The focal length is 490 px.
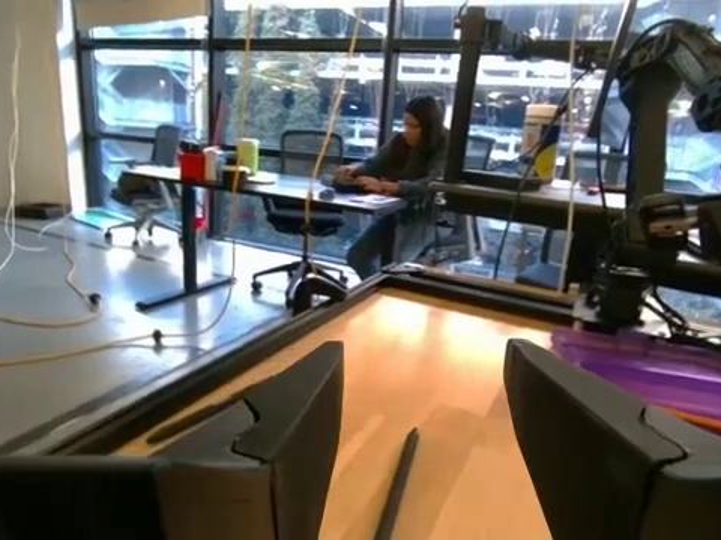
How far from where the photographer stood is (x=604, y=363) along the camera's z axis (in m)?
0.526

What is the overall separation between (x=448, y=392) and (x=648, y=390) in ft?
0.705

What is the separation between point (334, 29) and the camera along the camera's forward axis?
9.477 ft

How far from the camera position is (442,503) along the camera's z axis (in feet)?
1.172

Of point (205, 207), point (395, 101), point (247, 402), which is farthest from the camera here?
point (205, 207)

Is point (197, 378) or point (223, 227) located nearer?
point (197, 378)

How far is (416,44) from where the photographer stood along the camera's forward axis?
2.716m

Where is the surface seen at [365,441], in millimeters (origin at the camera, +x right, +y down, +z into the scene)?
(5, 149, 419)

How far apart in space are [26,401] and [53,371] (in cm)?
20.9

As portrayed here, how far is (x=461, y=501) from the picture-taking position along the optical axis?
361mm

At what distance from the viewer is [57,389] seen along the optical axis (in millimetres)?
1736

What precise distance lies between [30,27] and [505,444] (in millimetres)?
4305

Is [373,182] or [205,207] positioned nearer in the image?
[373,182]

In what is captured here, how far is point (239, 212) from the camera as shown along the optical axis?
3406 mm

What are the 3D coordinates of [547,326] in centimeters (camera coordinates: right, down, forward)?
(27.0, 8.1, 69.5)

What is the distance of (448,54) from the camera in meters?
2.681

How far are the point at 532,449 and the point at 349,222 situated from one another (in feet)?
8.540

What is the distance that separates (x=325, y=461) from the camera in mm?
86

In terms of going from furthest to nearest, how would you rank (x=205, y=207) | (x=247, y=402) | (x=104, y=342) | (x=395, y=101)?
(x=205, y=207) > (x=395, y=101) > (x=104, y=342) > (x=247, y=402)

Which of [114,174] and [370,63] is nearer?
[370,63]

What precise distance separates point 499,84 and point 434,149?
73.8 cm

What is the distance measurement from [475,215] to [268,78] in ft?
8.200

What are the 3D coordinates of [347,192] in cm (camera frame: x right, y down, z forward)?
(-5.3, -32.5, 205.2)
